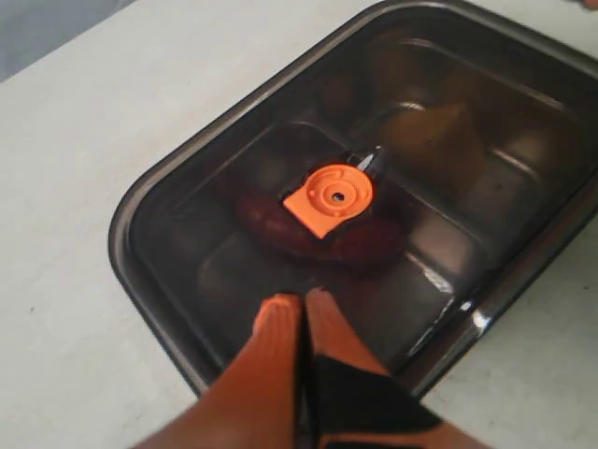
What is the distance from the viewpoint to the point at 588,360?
0.214m

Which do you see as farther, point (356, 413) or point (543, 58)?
point (543, 58)

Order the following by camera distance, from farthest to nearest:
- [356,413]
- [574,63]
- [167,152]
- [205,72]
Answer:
[205,72]
[167,152]
[574,63]
[356,413]

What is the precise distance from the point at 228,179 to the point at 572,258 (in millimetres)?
186

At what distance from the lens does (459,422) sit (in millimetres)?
209

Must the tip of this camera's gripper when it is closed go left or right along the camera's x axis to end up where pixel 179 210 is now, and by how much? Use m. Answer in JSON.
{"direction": "left", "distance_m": 0.064}

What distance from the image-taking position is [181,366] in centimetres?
17.7

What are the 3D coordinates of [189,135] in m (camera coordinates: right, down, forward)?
(-0.077, -0.048, 0.326)

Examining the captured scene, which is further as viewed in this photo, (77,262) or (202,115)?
(202,115)

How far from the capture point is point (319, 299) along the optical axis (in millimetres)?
108

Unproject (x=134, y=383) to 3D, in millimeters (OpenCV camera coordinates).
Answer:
(-85, 93, 240)

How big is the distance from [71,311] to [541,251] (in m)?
0.245

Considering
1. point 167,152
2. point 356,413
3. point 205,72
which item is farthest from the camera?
point 205,72

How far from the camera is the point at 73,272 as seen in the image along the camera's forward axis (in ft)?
0.923

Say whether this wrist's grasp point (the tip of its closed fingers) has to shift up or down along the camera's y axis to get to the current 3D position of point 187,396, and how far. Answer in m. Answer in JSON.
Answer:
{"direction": "down", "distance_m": 0.065}

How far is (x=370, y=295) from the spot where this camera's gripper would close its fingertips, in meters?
0.128

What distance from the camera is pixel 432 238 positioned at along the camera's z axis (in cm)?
25.2

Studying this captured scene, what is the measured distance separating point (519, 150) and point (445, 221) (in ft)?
0.204

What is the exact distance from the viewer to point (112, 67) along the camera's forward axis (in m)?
0.380

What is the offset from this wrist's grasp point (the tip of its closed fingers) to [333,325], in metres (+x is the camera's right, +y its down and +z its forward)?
(0.006, -0.007, -0.024)

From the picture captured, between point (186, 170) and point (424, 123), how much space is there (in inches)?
5.65

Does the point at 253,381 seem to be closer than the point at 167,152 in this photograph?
Yes

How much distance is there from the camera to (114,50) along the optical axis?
39.1 cm

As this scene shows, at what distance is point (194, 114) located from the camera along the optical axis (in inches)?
13.25

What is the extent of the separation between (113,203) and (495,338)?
0.240 meters

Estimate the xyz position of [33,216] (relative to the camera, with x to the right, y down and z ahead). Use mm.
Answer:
(-177, 9, 310)

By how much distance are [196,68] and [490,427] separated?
0.306 meters
